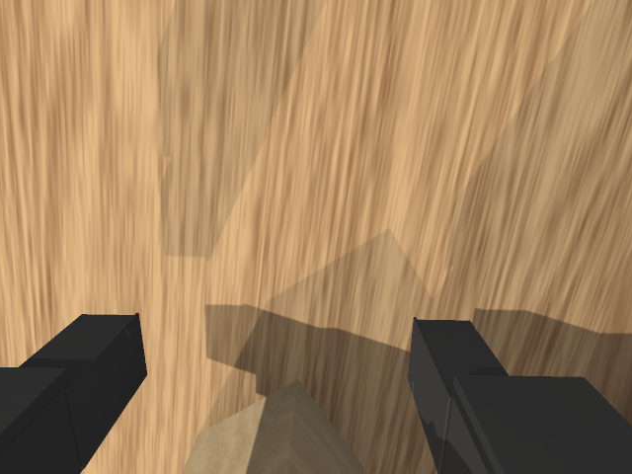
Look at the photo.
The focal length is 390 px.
What's the distance to point column 58, row 34 from the camera position?
From the viewpoint of this photo, point column 58, row 34 is 9.3 cm away.
What is the depth value of point column 538, row 264?
From the viewpoint of this photo, point column 538, row 264 is 10.4 cm away.
What depth would a depth sensor at the camera report for point column 310, row 141?
From the viewpoint of this photo, point column 310, row 141 is 9.8 cm away.
Estimate depth: point column 266, row 439.
The distance from the camera to point column 266, row 439 is 9.9 cm.
